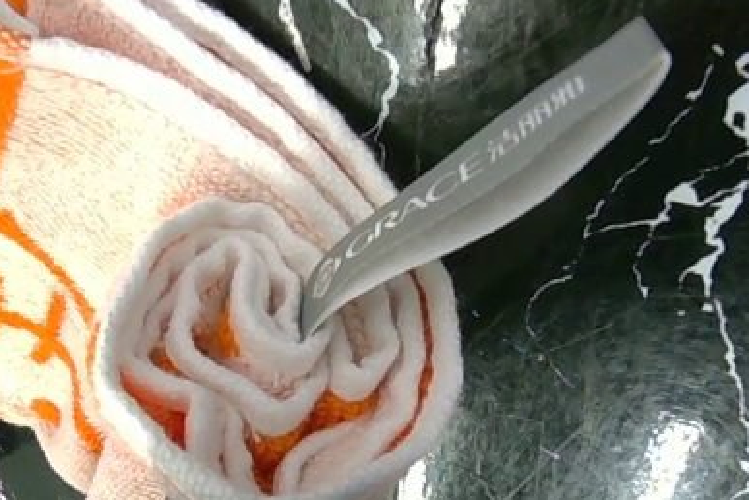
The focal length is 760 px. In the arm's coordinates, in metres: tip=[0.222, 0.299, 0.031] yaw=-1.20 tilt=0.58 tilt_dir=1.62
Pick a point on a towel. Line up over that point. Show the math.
Towel: pixel (140, 183)
Going straight down, the gripper lands at: (324, 398)
Offset right in the image ≈ -0.028 m
Offset up in the image ≈ 0.050 m
Image right, in the arm's axes = (cos(yaw), sin(yaw)) = (cos(-1.20), sin(-1.20)) = (0.362, -0.932)
Image up, in the arm's axes = (-sin(yaw), cos(yaw)) = (0.932, 0.362)
Move = offset right × image right + offset up × image up = -0.028 × (0.362, -0.932) + 0.050 × (0.932, 0.362) = (0.036, 0.044) m
Goal = tip + move = (0.222, 0.299) + (0.036, 0.044) = (0.258, 0.343) m
Distance to move = √(0.036² + 0.044²) = 0.057 m
Lined up to begin with (within 0.02 m)? 0.057 ≥ 0.02, so no
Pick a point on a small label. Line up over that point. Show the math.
Small label: pixel (517, 161)
Going straight down, the gripper lands at: (324, 398)
Offset right in the image ≈ 0.034 m
Offset up in the image ≈ 0.068 m
Image right, in the arm's axes = (cos(yaw), sin(yaw)) = (cos(-1.20), sin(-1.20)) = (0.362, -0.932)
Image up, in the arm's axes = (-sin(yaw), cos(yaw)) = (0.932, 0.362)
Move = offset right × image right + offset up × image up = 0.034 × (0.362, -0.932) + 0.068 × (0.932, 0.362) = (0.076, -0.007) m
Goal = tip + move = (0.222, 0.299) + (0.076, -0.007) = (0.298, 0.292) m
Distance to move = √(0.076² + (-0.007)²) = 0.076 m
Lined up to begin with (within 0.02 m)? 0.076 ≥ 0.02, so no
